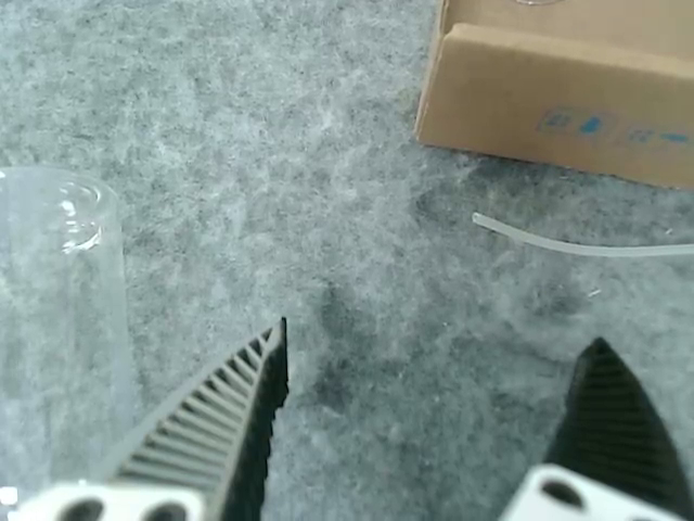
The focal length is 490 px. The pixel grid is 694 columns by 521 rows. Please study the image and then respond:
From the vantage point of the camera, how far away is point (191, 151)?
161mm

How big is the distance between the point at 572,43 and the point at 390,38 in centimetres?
7.4

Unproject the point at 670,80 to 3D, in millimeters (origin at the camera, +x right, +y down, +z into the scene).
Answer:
(68, -39, 103)

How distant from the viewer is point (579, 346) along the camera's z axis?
0.140 meters

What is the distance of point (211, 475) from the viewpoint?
82mm

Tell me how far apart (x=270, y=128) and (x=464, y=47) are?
7.4 cm

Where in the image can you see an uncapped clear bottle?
[60,282]

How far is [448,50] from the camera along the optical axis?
0.109m

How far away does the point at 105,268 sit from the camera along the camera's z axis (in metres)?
0.154

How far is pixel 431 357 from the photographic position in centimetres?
14.3

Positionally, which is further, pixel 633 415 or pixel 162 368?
pixel 162 368

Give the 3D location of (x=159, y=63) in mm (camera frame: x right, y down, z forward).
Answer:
(-64, -69, 169)

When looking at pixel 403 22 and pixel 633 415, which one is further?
pixel 403 22

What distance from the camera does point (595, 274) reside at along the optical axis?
14.4cm

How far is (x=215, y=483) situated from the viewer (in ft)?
0.265

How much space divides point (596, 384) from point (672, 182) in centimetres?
7.5

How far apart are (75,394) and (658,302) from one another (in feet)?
0.565
